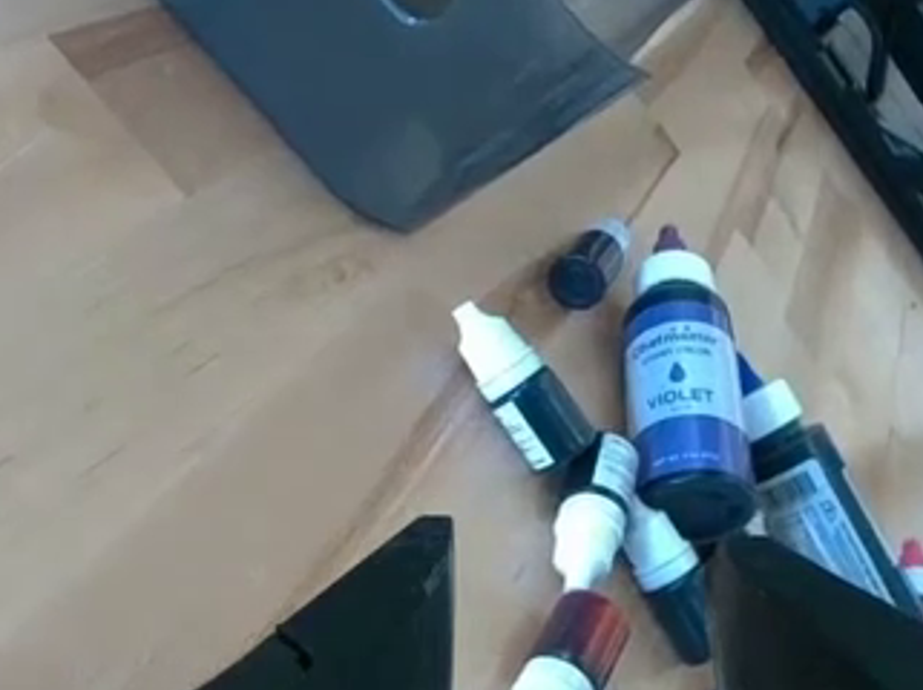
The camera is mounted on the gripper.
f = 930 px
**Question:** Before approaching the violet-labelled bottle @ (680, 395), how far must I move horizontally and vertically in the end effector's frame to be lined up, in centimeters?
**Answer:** Go 3.8 centimeters right and 3.3 centimeters down.

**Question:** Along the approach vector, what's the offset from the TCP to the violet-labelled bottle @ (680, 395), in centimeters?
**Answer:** That'd be 15.1 centimeters.

